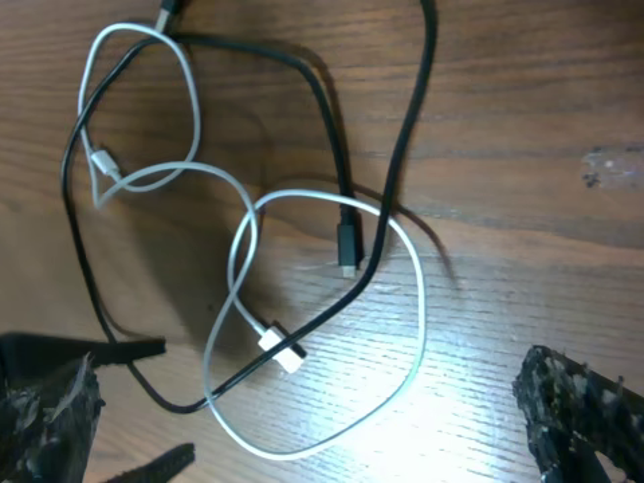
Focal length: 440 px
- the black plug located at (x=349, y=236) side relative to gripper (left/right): right
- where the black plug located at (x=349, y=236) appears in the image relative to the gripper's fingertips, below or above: above
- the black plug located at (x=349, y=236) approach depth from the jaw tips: 12 cm
